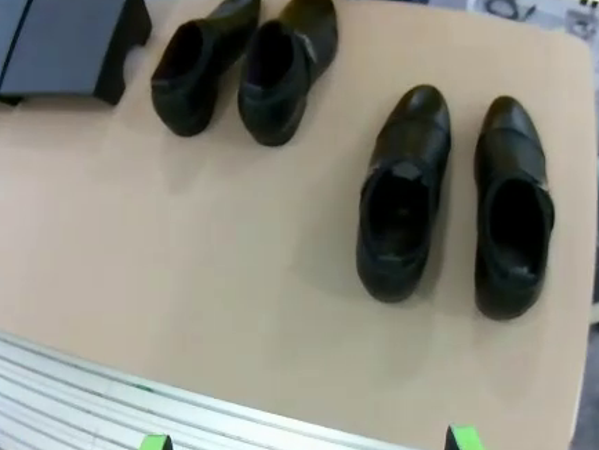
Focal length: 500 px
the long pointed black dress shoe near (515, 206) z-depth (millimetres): 479
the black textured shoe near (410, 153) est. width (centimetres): 7.5
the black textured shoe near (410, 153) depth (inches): 19.1
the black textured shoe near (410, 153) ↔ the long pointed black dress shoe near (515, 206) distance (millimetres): 121
